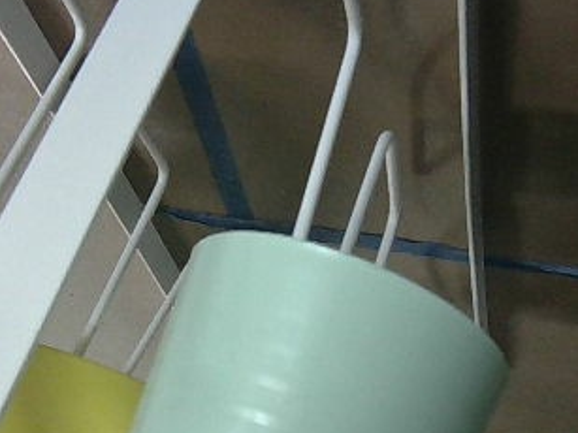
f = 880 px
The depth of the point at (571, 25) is 21.3 cm.
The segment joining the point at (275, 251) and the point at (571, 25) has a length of 9.8 cm.
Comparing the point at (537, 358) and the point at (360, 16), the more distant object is the point at (537, 358).
